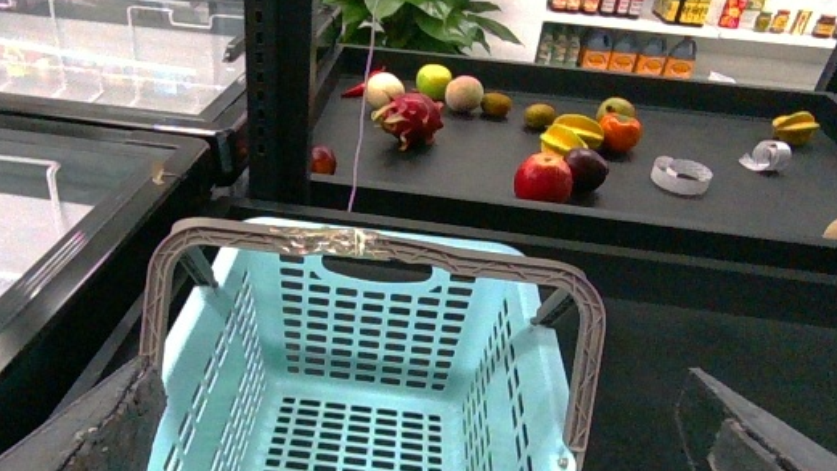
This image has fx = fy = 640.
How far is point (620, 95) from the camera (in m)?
1.577
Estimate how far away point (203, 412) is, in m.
0.501
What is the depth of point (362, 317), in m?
0.672
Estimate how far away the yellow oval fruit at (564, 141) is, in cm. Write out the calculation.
Real size: about 9.6 cm
Edge pixels: (540, 135), (585, 146)
Apparent size = sqrt((585 - 540)^2 + (146 - 135)^2) = 46 px
Distance from the camera = focal length * real size / apparent size = 640 * 9.6 / 46 = 133.6 cm
